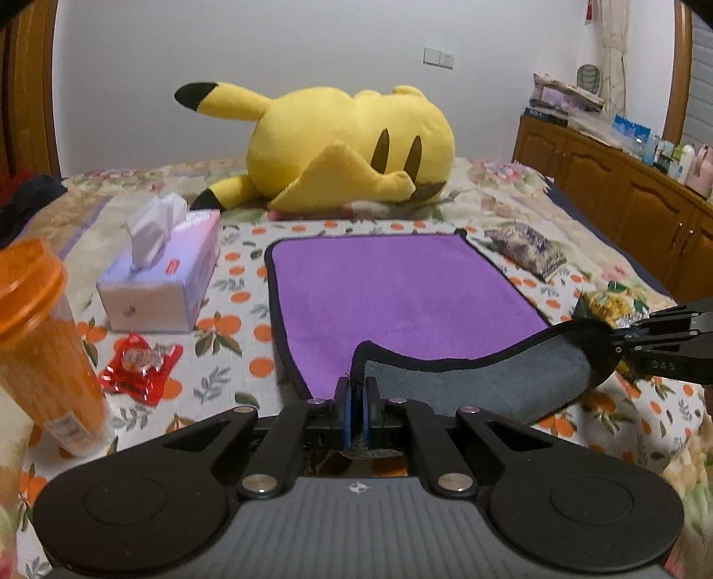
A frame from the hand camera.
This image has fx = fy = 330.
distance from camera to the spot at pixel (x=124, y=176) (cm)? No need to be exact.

~63 cm

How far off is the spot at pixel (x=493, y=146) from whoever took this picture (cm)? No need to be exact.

~170 cm

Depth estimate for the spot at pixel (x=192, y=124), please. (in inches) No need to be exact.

~50 in

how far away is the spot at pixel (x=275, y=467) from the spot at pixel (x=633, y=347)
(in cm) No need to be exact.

~29 cm

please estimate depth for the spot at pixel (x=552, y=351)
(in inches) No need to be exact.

~9 in

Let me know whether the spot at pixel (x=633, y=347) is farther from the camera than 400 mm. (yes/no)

no

